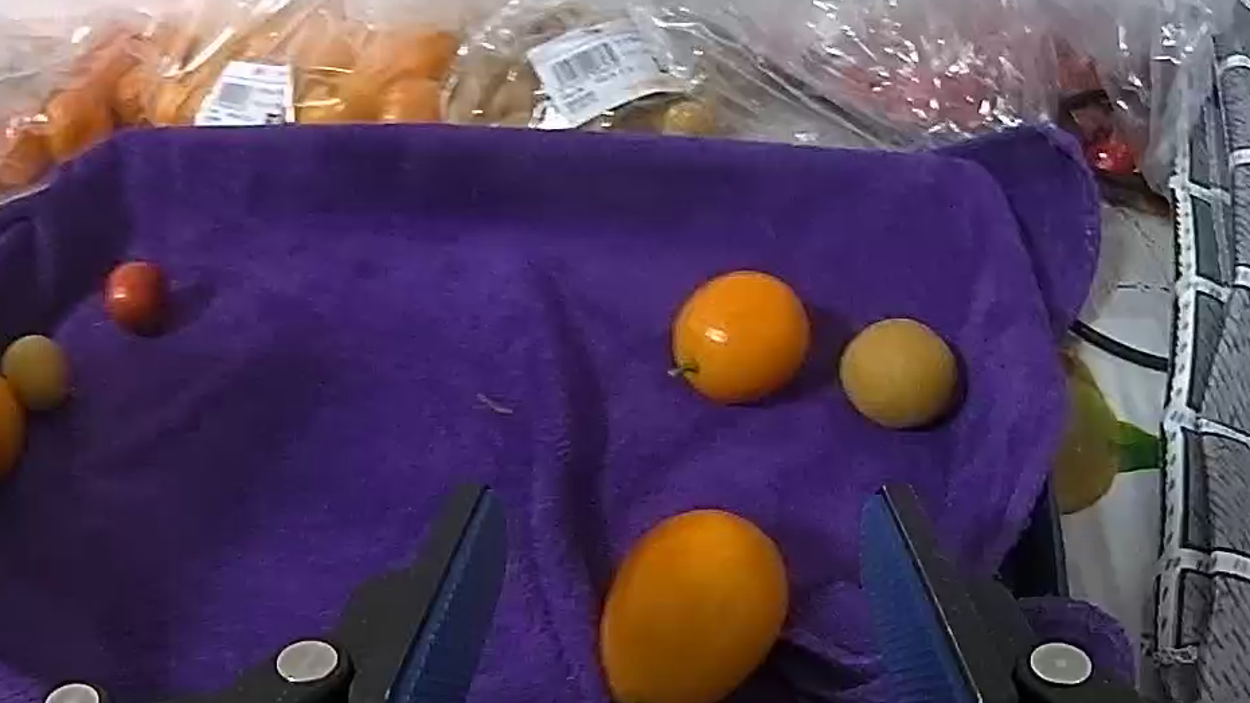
In this photo, the way the oval orange fruit near (694, 612) must go, left or right, to reach the purple towel near (425, 292) is left.
Horizontal move in the image needed to bring the yellow fruit near (898, 371) to the oval orange fruit near (694, 612): left.
Since the round orange fruit near (741, 335) won't move, the purple towel near (425, 292) must go to the right in the image to meet it.
Sliding the round orange fruit near (741, 335) over to the oval orange fruit near (694, 612) would move it in the image in this vertical direction: down.
In image terms, the vertical direction the oval orange fruit near (694, 612) must move to reach the yellow fruit near (898, 371) is up.
